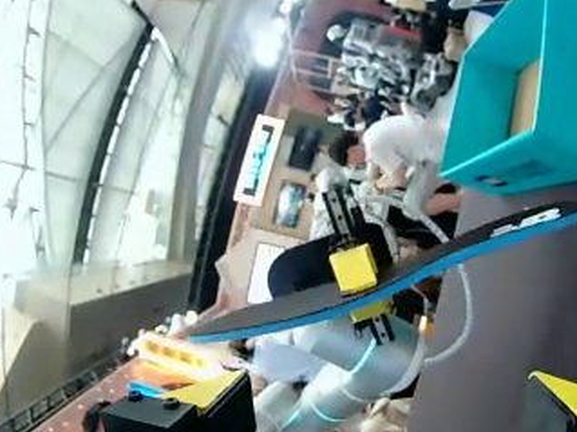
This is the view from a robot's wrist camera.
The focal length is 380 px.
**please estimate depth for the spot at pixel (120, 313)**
19.6 feet

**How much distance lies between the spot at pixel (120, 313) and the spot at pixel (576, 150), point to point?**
22.1 feet

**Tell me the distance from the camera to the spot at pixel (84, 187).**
17.7 feet

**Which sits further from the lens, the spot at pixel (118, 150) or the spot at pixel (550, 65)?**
the spot at pixel (118, 150)

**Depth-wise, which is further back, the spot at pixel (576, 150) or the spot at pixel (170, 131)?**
the spot at pixel (170, 131)

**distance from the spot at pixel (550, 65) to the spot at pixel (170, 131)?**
22.5 feet

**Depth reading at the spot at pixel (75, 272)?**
17.1 feet

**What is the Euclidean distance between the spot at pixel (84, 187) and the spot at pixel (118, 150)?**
2.8 feet

